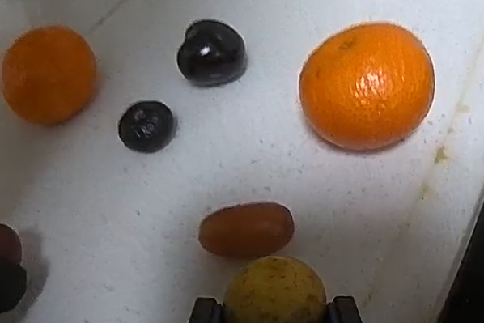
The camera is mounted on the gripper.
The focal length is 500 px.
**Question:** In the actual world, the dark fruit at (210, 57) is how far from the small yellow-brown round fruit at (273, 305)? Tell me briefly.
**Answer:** About 11.3 cm apart.

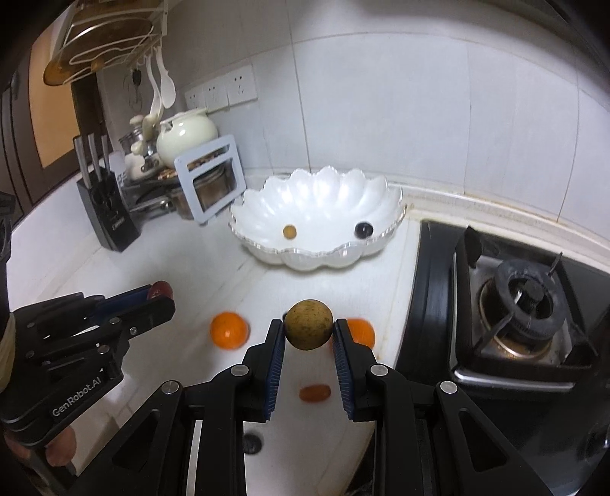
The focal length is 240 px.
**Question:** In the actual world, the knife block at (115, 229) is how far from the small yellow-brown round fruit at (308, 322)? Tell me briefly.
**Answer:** About 61.4 cm apart.

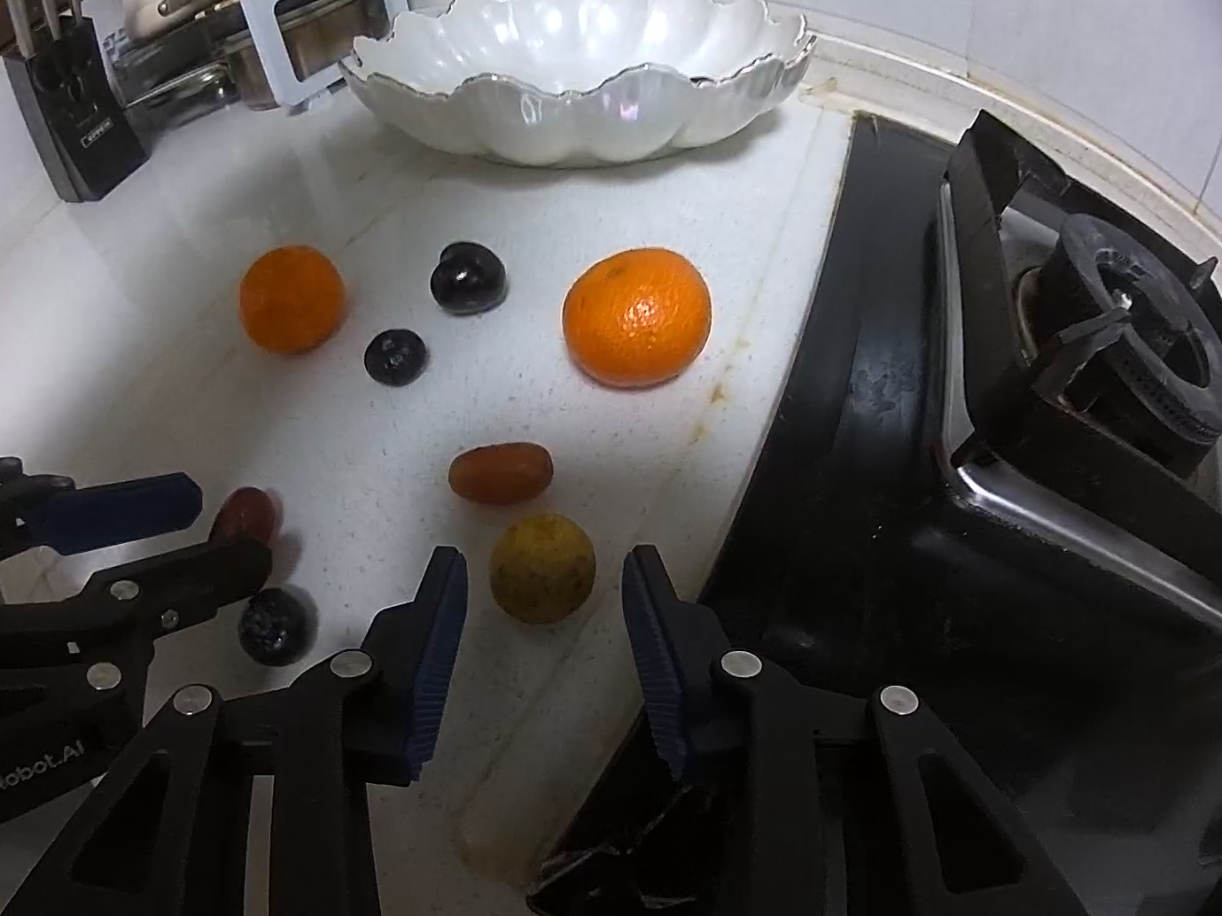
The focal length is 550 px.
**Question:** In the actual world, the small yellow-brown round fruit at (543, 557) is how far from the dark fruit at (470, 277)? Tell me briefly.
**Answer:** About 10.9 cm apart.

